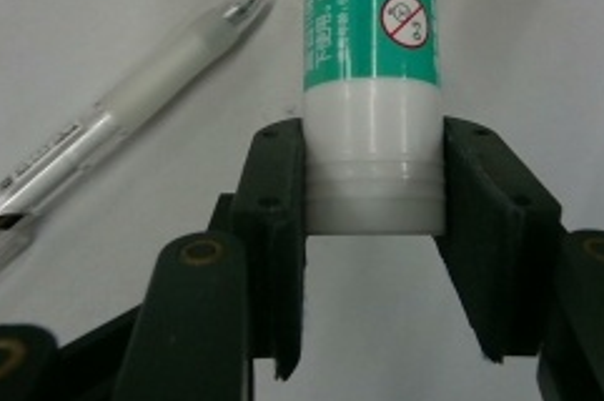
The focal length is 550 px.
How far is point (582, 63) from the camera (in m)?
0.17
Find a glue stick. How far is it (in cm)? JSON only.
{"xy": [372, 81], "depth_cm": 7.9}
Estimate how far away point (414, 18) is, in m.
0.08
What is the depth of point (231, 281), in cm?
6.2
